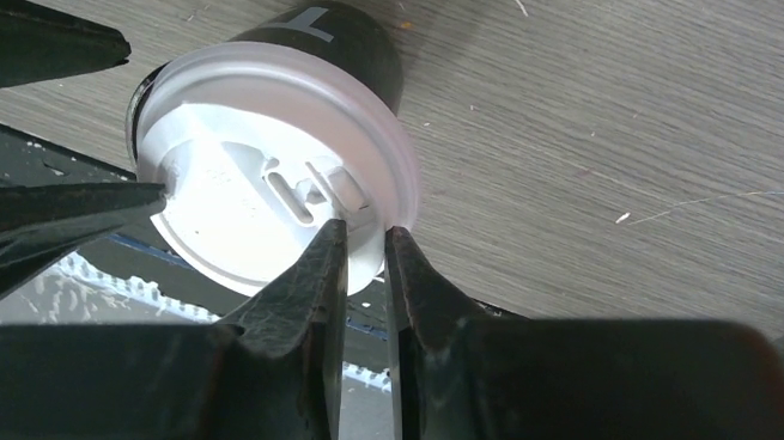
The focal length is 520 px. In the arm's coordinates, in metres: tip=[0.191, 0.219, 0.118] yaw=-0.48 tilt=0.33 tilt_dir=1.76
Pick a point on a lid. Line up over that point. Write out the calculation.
Lid: pixel (275, 145)
Spot straight below the gripper: (419, 72)
Gap right in the picture ≈ -0.024 m
Gap up in the picture ≈ 0.026 m (measured in the arm's xy plane; from this camera angle, the point appears below the landing spot)
Picture right, in the arm's axes = (cos(yaw), sin(yaw)) = (cos(-0.48), sin(-0.48)) = (0.887, -0.462)
Picture up, in the arm's axes = (-sin(yaw), cos(yaw)) = (0.462, 0.887)
Move = gap right · picture right + gap up · picture up = -0.024 · (0.887, -0.462) + 0.026 · (0.462, 0.887) = (-0.009, 0.034) m
Goal = tip + move = (0.191, 0.219) + (-0.009, 0.034) = (0.182, 0.253) m
Length of the move = √((-0.009)² + 0.034²) = 0.035 m
Already lined up (within 0.02 m)? 0.035 ≥ 0.02, so no
